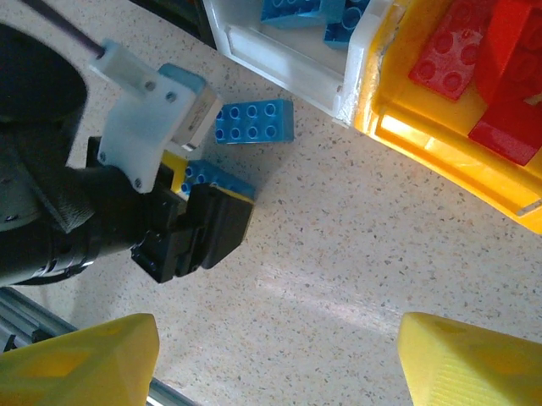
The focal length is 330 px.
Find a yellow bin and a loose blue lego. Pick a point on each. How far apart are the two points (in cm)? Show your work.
Yellow bin: pixel (440, 139), depth ≈ 17.9 cm
Loose blue lego: pixel (255, 121), depth ≈ 25.8 cm
Difference across the image ≈ 10.9 cm
Depth difference = 25.8 − 17.9 = 7.9 cm
Distance = √(difference across the image² + depth difference²) = √(10.9² + 7.9²) = 13.5 cm
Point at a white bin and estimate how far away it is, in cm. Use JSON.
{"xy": [288, 55], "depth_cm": 21.3}
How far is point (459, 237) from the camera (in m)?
0.219
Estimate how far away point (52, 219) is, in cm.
15.8
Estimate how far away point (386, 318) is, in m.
0.252
